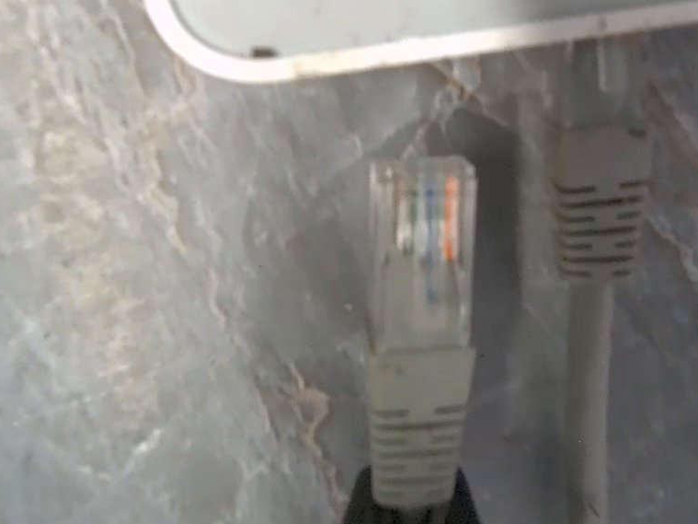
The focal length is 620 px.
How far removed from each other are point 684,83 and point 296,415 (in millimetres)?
79

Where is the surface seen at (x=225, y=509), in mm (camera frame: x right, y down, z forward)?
(-20, 37, 114)

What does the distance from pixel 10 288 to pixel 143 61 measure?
38 millimetres

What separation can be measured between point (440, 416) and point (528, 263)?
0.097ft

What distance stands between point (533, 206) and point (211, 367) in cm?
5.6

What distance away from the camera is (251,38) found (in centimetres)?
8.1

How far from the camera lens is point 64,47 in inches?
3.35

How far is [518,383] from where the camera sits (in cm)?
10.7

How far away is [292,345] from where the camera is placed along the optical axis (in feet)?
0.339

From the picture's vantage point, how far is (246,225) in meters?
0.095

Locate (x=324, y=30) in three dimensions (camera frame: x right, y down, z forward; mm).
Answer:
(-3, -28, 77)

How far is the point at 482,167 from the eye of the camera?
0.093 m

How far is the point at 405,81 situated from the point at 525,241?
31 millimetres

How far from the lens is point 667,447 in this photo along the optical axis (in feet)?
0.372

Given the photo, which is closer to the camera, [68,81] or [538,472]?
[68,81]

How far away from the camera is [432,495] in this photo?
0.087 meters

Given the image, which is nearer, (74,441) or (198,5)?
(198,5)

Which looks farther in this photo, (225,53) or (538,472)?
(538,472)

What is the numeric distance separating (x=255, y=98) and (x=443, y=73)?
28mm

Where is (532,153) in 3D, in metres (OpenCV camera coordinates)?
(0.029, -0.016, 0.092)

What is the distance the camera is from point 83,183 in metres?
0.093
